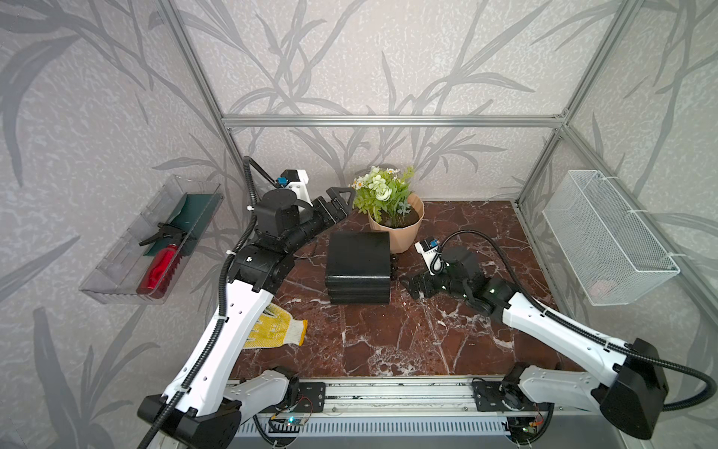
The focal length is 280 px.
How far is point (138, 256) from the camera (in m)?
0.656
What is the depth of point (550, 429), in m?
0.702
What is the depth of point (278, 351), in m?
0.831
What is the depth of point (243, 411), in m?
0.475
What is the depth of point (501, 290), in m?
0.560
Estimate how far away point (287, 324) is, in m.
0.875
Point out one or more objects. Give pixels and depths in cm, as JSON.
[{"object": "red handled garden tool", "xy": [155, 281], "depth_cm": 56.8}, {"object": "aluminium base rail", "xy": [340, 412], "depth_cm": 73.0}]
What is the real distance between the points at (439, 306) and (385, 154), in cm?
60.5
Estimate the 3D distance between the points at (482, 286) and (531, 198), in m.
0.788
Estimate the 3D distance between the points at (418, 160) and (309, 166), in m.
0.447
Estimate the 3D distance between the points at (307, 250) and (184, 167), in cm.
47.3
